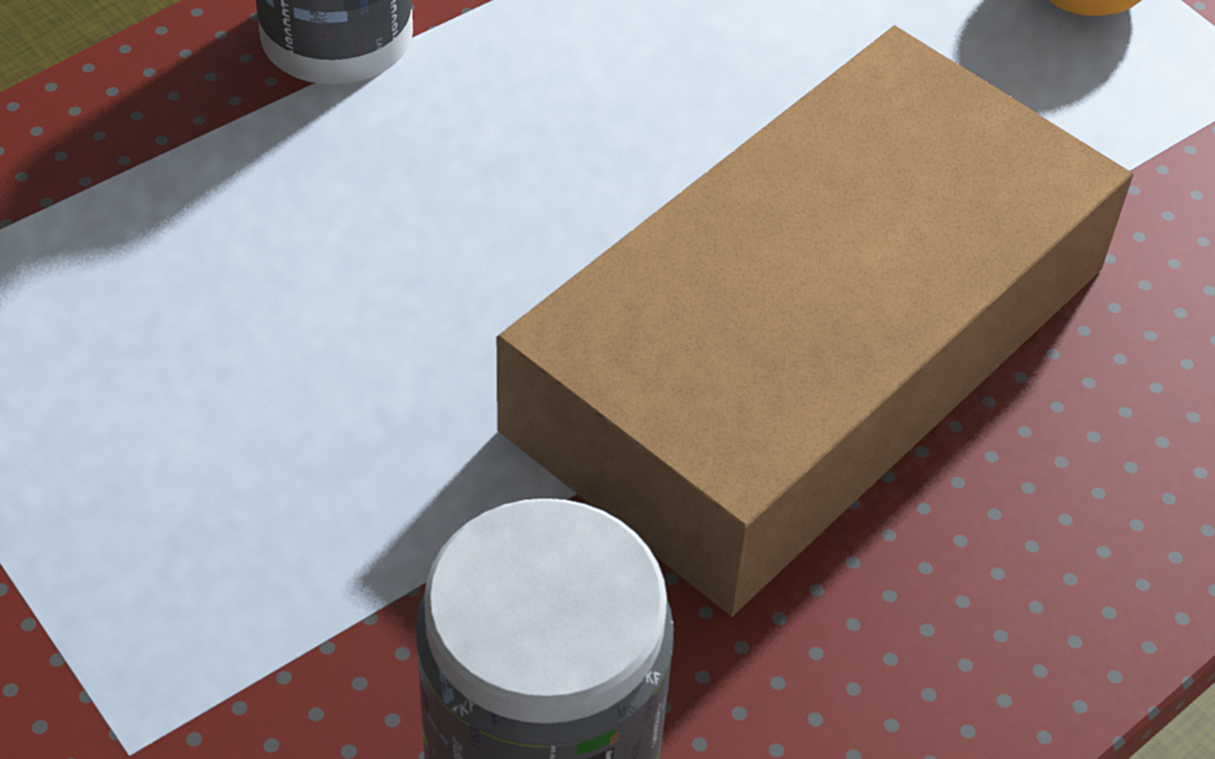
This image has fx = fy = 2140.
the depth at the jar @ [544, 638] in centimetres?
~64.3 cm

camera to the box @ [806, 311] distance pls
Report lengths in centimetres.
~81.2 cm

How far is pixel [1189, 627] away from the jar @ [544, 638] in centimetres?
~28.7 cm

